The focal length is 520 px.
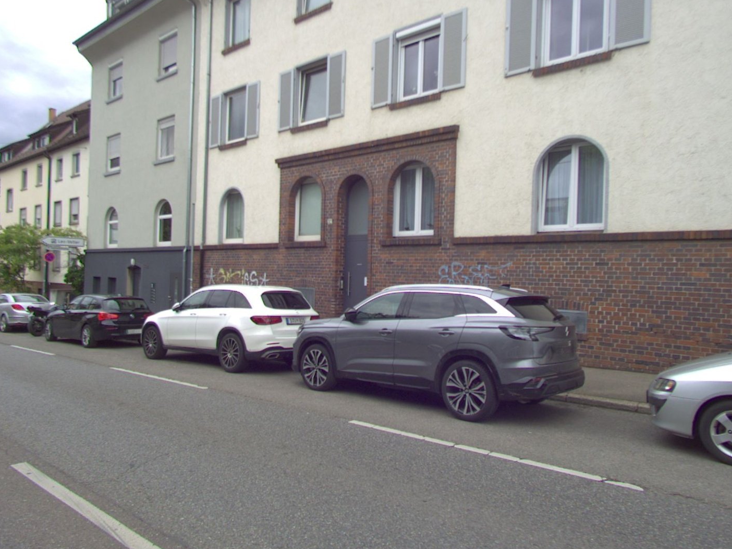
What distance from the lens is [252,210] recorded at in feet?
52.0

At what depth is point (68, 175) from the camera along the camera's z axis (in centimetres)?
3286

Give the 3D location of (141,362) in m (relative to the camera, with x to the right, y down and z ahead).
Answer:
(-4.81, 1.84, 10.97)

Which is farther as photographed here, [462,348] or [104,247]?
[104,247]

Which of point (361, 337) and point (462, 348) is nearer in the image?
point (462, 348)

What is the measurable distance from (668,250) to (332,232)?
7659 mm

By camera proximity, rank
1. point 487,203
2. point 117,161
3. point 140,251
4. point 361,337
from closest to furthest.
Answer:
point 361,337, point 487,203, point 140,251, point 117,161

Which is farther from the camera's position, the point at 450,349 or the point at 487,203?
the point at 487,203

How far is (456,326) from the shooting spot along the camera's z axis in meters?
6.38

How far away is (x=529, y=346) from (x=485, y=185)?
571 centimetres

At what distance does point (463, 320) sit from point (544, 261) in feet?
13.9

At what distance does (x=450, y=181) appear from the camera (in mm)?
11398

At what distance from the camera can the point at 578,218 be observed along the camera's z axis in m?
9.97

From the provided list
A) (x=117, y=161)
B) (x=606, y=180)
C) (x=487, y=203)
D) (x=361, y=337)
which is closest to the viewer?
(x=361, y=337)

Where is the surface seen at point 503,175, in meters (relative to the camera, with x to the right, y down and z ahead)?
(2.81, -1.96, 10.68)

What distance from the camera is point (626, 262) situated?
9.12 meters

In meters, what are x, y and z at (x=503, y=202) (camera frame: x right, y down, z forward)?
(2.80, -1.43, 10.66)

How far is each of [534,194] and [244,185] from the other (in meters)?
9.31

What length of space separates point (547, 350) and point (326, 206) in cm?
880

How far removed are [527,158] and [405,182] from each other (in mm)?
3335

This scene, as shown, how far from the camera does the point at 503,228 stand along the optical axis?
1065 cm

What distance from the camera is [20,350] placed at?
511 inches

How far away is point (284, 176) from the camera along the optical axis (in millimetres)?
14846
